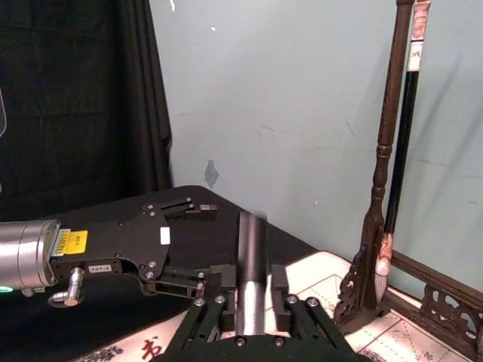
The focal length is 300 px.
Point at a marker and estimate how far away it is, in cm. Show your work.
Location: (252, 263)
Endpoints: (237, 273), (267, 274)
Apparent span = sqrt((267 - 237)^2 + (274 - 273)^2) = 30 px
Real span: about 1.6 cm
Distance = focal length * real span / apparent span = 300 * 1.6 / 30 = 16.0 cm
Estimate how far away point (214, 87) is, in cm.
64.5
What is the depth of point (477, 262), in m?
0.309
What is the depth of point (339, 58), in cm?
39.8
